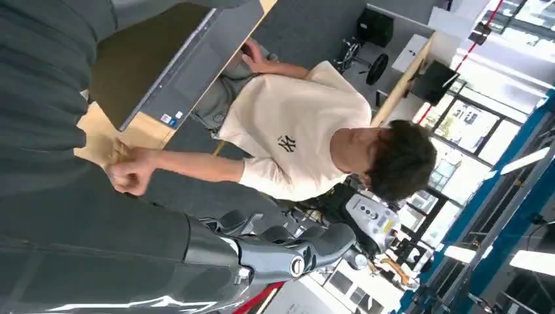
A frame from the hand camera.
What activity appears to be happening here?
Sitting at a desk near a robot
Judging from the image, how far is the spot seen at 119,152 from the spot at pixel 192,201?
1.84 meters
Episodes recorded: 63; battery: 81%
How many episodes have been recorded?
63 episodes have been recorded.
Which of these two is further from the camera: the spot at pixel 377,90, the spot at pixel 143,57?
The spot at pixel 377,90
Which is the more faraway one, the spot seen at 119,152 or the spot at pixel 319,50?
The spot at pixel 319,50
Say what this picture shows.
A dark-haired person in a cream T-shirt sits at a wooden-edged desk with a laptop on it, with dark robot parts in the foreground.
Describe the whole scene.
The view is turned sideways and shows a bright indoor workspace with large windows, ceiling lights and blue beams. A person in a light T-shirt sits by a desk with a laptop, and dark grey robot parts fill much of the near side. Behind the person are more desks, an office chair and assorted equipment.
